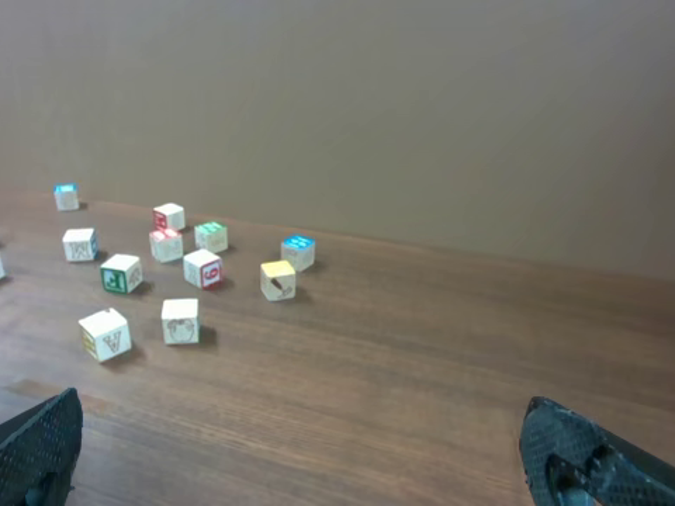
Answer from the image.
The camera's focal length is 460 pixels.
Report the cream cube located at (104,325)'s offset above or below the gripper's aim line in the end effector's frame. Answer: down by 144 mm
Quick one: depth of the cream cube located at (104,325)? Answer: 382 mm
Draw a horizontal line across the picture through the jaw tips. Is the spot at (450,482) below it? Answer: yes
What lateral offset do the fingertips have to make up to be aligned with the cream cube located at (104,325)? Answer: left by 168 mm
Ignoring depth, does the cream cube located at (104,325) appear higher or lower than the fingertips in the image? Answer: higher
